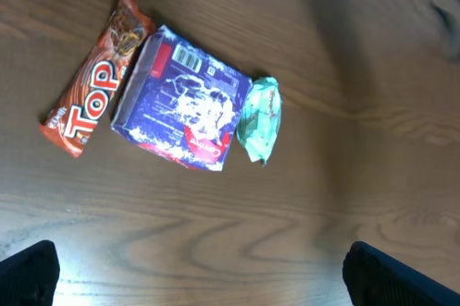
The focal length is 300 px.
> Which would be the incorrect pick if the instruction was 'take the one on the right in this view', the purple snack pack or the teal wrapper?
the purple snack pack
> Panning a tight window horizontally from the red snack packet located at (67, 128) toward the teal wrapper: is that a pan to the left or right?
right
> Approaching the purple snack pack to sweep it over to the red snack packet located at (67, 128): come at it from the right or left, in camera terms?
right
